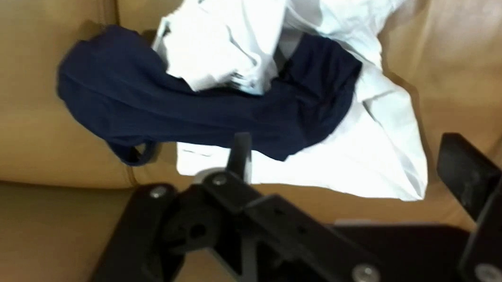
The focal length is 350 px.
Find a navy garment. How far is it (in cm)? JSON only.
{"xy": [136, 105], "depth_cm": 30.7}
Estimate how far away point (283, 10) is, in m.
0.314
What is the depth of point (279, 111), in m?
0.322
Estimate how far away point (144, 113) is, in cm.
32.1
